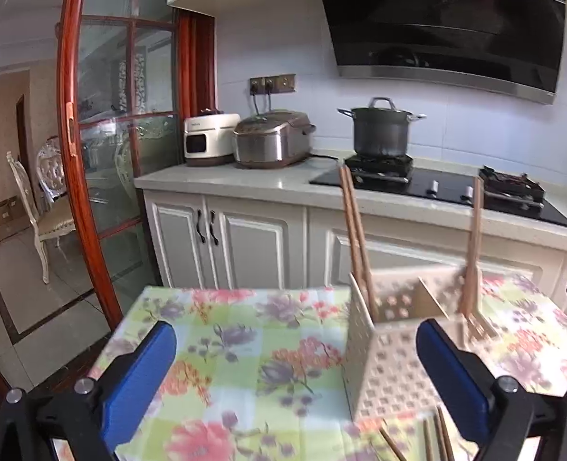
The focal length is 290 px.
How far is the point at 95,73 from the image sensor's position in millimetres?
950

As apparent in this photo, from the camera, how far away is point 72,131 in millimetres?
895

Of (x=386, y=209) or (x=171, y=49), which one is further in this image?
(x=171, y=49)

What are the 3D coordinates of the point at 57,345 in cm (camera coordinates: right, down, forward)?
(-133.3, 64.5, 123.4)

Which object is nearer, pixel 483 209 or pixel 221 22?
pixel 483 209

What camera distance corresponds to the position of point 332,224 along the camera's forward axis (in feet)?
2.585

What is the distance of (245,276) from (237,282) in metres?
0.055

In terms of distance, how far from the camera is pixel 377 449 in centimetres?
22.2

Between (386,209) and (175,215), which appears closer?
(386,209)

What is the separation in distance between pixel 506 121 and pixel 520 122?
66mm

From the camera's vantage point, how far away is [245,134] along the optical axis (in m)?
1.041

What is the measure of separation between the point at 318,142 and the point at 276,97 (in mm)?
309

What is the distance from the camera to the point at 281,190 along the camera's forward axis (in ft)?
2.649

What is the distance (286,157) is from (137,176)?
2.507 ft

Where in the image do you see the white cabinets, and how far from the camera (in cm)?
(226, 233), 99.6 cm

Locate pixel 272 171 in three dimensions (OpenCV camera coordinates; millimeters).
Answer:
(-41, -211, 1029)

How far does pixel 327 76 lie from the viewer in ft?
3.856

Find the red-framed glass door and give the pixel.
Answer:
[117,143]

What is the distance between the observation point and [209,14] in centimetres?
123.8
